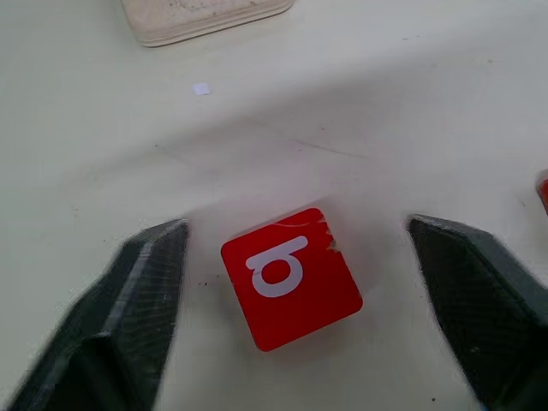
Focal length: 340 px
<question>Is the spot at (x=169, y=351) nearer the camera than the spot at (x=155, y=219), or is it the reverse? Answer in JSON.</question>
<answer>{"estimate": "spot at (x=169, y=351)"}</answer>
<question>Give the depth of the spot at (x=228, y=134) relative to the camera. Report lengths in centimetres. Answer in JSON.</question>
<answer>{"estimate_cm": 10.9}</answer>
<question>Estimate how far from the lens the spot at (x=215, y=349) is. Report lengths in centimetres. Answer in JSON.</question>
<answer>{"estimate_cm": 8.9}</answer>
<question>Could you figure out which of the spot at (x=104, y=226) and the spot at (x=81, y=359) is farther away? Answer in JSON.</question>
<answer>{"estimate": "spot at (x=104, y=226)"}</answer>
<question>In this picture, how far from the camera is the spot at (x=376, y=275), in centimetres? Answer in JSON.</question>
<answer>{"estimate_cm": 9.5}</answer>
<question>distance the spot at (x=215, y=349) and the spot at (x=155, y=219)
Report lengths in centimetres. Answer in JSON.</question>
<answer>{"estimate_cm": 4.2}</answer>
